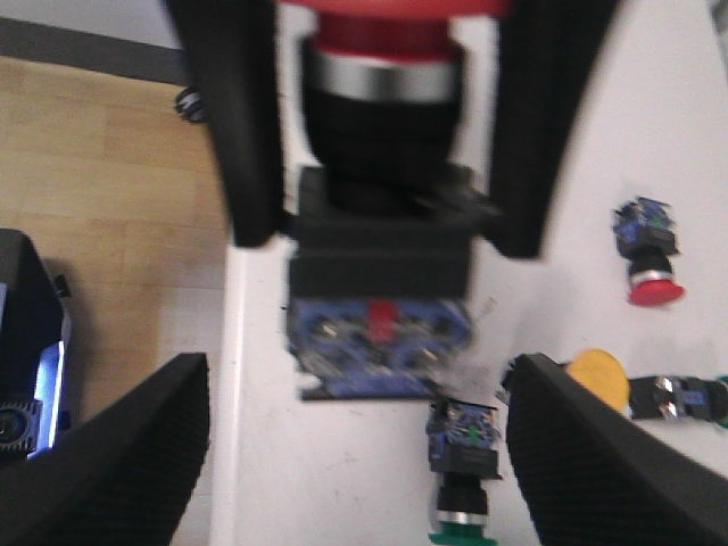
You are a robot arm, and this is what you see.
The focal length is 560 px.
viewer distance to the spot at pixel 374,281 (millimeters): 117
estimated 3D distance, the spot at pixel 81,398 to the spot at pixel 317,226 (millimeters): 993
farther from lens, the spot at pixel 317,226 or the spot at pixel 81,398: spot at pixel 81,398
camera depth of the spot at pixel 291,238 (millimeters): 120
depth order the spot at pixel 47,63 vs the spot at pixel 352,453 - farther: spot at pixel 47,63
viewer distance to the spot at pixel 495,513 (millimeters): 352
